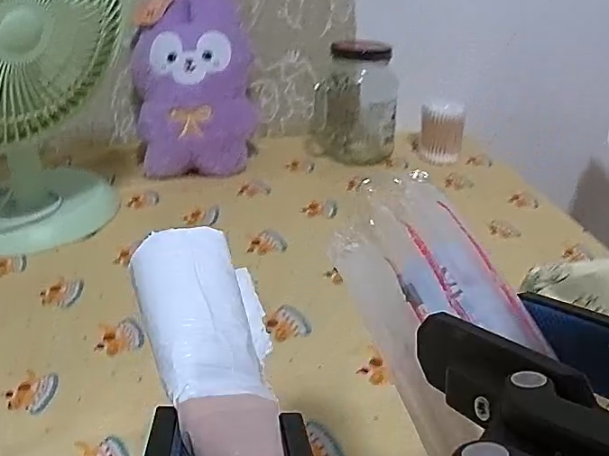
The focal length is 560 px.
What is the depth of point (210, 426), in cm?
10.8
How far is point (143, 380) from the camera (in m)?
0.354
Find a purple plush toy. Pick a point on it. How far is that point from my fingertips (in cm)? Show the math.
Where the fingertips would meet: pixel (221, 426), depth ≈ 13.1 cm
Purple plush toy: pixel (194, 56), depth ≈ 57.7 cm
Forward = object depth - fingertip depth = 57.7 - 13.1 = 44.6 cm
Right of the fingertips ≈ -3.0 cm
Down from the fingertips ≈ -28.3 cm
Distance = sqrt(forward^2 + right^2 + down^2) = sqrt(44.6^2 + (-3.0)^2 + (-28.3)^2) = 52.9 cm
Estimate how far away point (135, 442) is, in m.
0.311
